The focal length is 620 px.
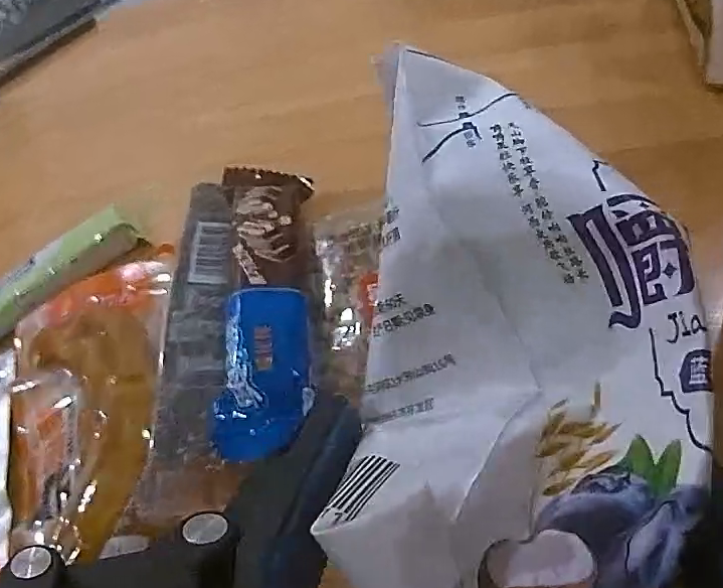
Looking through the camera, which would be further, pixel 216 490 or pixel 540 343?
pixel 216 490

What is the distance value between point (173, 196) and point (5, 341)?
97mm

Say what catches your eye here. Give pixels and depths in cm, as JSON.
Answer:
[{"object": "brown chocolate bar", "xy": [265, 215], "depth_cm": 19.1}, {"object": "blue wrapper", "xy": [260, 366], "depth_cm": 14.7}, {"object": "white blueberry snack bag", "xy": [527, 356], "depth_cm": 9.3}]

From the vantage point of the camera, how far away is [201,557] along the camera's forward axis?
0.077 metres

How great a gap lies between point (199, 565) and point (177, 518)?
63 mm

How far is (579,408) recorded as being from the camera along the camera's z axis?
86 mm

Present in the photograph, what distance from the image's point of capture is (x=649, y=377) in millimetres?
83

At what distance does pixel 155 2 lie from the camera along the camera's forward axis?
0.587 metres

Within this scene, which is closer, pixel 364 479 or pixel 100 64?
pixel 364 479

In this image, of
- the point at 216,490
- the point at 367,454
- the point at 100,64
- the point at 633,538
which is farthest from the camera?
the point at 100,64

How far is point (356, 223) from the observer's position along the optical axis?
19.0cm

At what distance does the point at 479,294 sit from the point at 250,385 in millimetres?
68

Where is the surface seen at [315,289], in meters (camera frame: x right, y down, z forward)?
(-0.013, -0.001, 0.171)

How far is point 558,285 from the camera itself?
0.093 m

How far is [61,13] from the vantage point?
1328 mm

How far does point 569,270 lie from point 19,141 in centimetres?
43.3

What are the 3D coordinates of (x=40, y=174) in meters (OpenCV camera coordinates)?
(-0.198, -0.067, 0.335)

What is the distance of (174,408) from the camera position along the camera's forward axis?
0.496 feet
